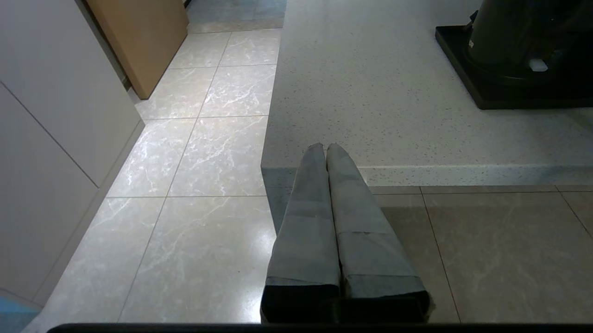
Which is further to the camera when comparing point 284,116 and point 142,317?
point 142,317

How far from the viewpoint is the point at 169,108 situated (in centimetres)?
205.1

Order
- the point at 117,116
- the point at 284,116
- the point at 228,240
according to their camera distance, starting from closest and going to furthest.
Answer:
the point at 284,116
the point at 228,240
the point at 117,116

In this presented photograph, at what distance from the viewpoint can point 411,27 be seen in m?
0.64

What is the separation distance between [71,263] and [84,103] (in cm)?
71.2

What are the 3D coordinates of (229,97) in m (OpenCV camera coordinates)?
(-0.475, -0.507, 2.104)

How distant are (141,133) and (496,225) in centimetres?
195.7

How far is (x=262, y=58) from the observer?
97.32 inches

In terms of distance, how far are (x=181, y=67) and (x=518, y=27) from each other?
8.112 ft

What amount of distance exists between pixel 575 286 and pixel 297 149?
4.325ft

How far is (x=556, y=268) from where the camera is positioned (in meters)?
1.16

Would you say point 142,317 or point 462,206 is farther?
point 462,206

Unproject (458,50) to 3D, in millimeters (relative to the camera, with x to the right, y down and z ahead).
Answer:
(280, -209, 527)

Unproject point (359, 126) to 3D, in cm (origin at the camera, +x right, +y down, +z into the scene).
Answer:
(8.8, -6.2, 43.5)

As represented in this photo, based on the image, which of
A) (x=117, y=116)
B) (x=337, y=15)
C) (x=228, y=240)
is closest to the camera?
(x=337, y=15)

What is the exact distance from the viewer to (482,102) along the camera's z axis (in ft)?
1.44

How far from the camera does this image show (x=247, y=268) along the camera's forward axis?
1.21m

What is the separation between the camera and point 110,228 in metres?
1.39

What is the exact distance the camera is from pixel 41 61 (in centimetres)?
116.7

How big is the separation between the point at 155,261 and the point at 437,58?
49.25 inches

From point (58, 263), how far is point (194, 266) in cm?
56.0

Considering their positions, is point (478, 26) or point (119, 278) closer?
point (478, 26)

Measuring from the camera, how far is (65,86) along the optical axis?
4.198 feet
